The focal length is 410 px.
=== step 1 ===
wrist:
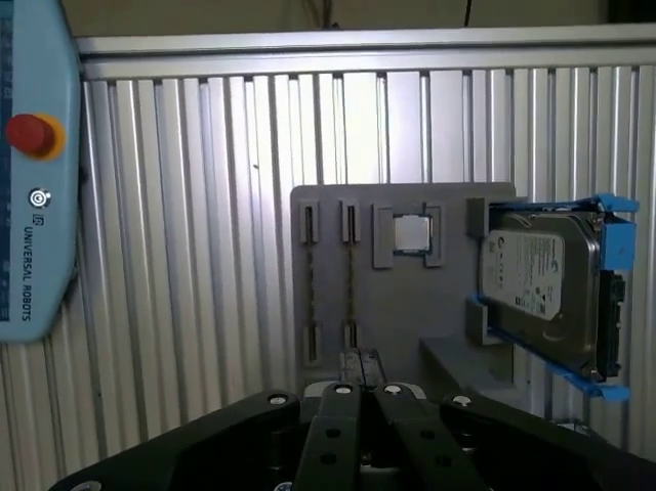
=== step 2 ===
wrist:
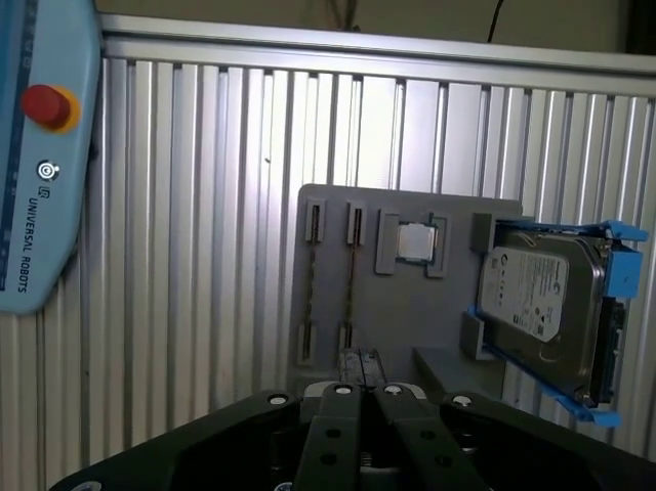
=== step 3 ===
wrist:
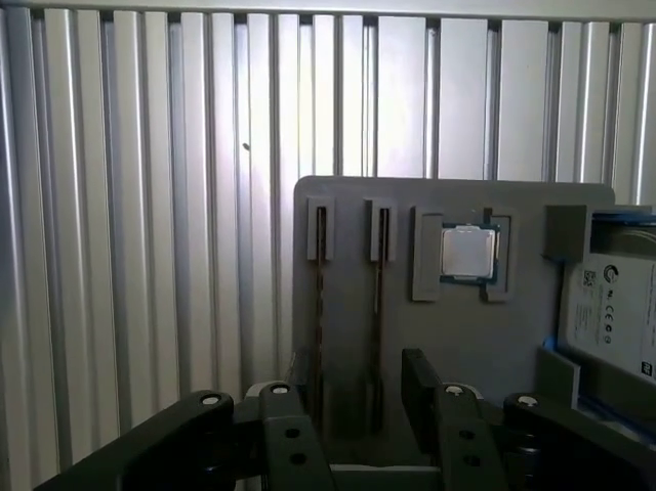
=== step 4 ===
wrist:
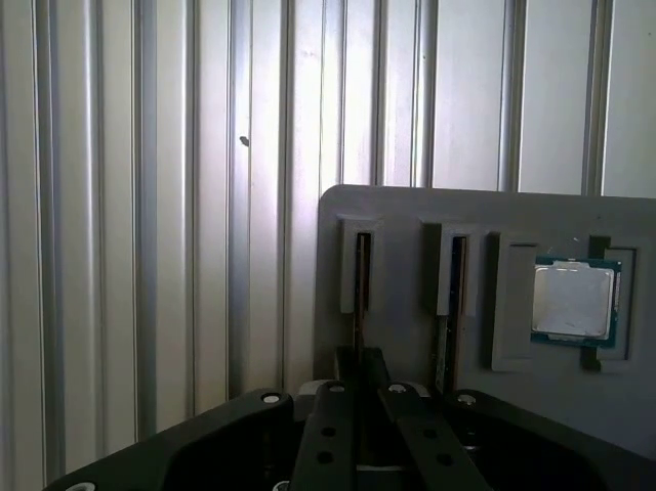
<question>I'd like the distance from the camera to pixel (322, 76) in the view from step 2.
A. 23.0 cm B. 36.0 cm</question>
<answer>B.</answer>
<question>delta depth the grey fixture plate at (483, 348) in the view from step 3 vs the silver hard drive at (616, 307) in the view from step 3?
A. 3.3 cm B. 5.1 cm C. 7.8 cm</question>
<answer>B.</answer>
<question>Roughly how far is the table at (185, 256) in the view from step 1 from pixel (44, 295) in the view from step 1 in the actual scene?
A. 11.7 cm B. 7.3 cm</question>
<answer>A.</answer>
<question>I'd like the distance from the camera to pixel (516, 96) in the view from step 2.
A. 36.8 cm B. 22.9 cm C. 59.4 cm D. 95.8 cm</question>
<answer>A.</answer>
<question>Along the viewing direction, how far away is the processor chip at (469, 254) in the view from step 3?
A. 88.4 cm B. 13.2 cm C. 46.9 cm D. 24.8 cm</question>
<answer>D.</answer>
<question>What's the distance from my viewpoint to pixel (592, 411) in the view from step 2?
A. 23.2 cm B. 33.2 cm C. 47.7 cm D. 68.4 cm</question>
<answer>A.</answer>
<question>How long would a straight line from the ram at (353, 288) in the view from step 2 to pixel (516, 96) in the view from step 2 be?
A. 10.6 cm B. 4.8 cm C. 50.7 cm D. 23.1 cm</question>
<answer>D.</answer>
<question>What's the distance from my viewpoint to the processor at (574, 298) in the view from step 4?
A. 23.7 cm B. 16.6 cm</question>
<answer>B.</answer>
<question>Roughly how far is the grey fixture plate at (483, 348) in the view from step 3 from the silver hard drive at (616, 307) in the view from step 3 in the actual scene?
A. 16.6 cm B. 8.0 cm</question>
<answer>B.</answer>
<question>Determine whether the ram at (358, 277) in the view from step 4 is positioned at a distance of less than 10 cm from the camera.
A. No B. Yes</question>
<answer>A.</answer>
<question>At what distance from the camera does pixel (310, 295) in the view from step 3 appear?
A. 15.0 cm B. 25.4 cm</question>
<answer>B.</answer>
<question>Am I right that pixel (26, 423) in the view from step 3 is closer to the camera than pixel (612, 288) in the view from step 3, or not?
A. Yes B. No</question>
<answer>B.</answer>
